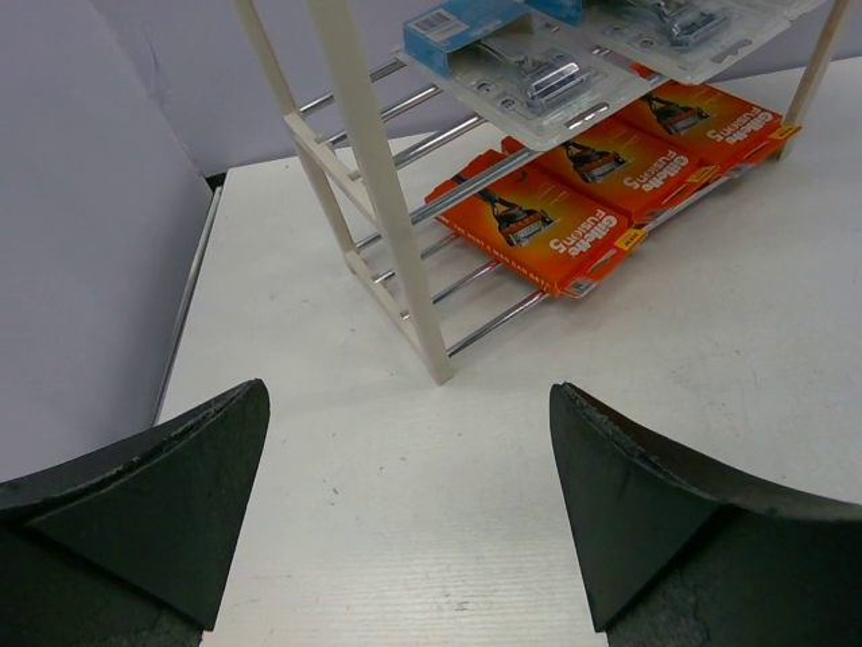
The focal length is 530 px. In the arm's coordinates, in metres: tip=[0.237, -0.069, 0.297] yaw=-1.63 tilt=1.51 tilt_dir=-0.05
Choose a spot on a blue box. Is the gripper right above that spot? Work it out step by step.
Blue box: pixel (455, 23)
Where the gripper would land: (491, 585)
Error right in the picture ≈ 0.009 m, after correcting for the viewing angle (in raw pixels, the point is left of the landing spot)
Error up in the picture ≈ 0.362 m
Picture right, in the arm's axes = (cos(yaw), sin(yaw)) = (cos(-1.63), sin(-1.63)) = (-0.059, -0.998)
Picture up, in the arm's axes = (-sin(yaw), cos(yaw)) = (0.998, -0.059)
Move = error right * picture right + error up * picture up = 0.009 * (-0.059, -0.998) + 0.362 * (0.998, -0.059) = (0.361, -0.030) m
New position = tip + move = (0.237, -0.069) + (0.361, -0.030) = (0.598, -0.099) m
Distance to move = sqrt(0.361^2 + (-0.030)^2) = 0.362 m
Lined up (within 0.02 m)? 0.362 >= 0.02, so no
